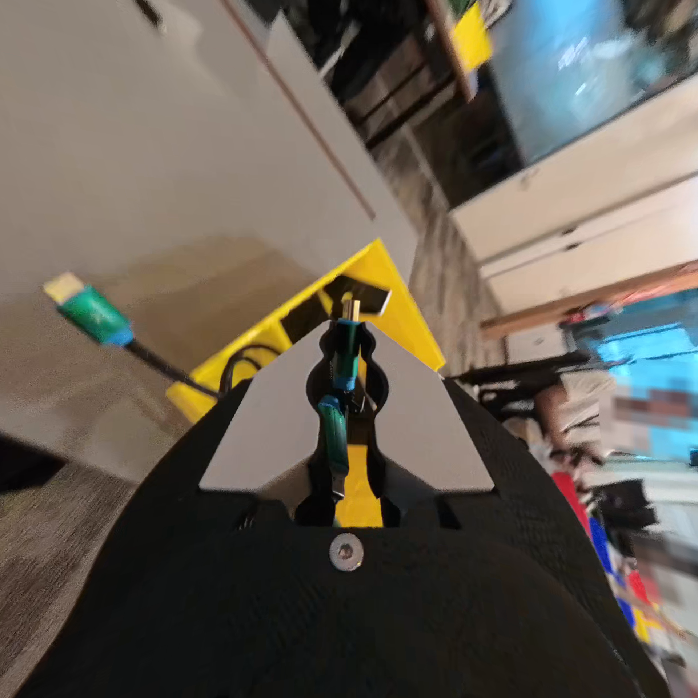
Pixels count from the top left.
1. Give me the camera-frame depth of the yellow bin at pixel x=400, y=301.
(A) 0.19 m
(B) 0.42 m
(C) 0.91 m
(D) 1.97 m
B
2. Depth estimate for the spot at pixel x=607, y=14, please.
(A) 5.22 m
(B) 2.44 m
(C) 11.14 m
B
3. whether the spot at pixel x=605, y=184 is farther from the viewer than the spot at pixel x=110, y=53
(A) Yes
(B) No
A
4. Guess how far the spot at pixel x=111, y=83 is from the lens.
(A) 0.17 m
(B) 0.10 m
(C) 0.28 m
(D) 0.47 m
C
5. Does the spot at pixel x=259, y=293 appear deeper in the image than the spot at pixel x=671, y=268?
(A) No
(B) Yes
A
